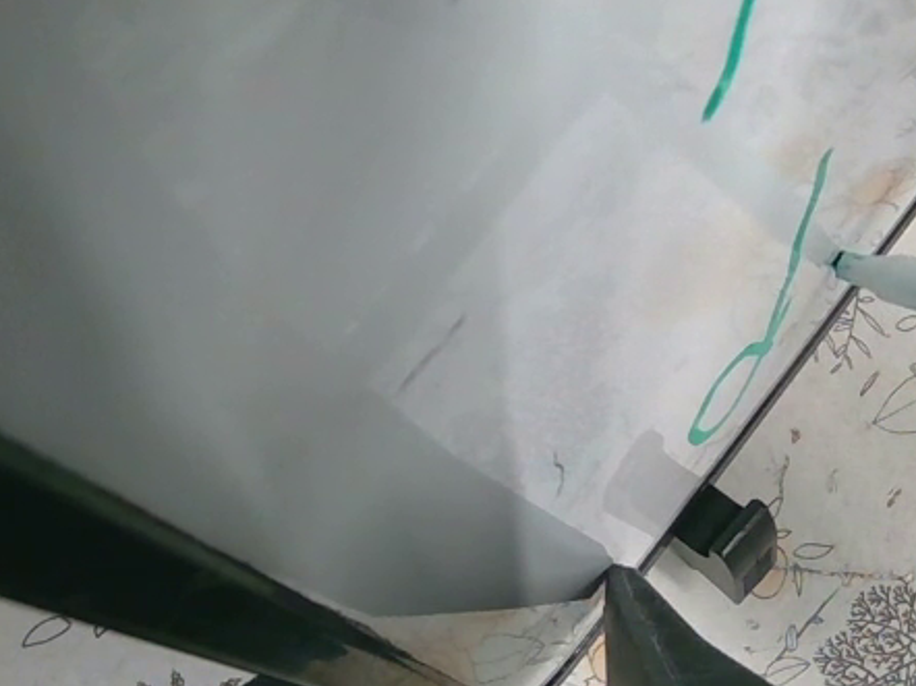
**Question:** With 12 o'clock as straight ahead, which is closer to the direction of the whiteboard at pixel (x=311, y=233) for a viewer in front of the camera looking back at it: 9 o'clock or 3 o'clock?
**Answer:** 3 o'clock

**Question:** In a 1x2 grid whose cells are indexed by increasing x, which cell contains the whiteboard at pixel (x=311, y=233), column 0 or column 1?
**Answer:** column 0

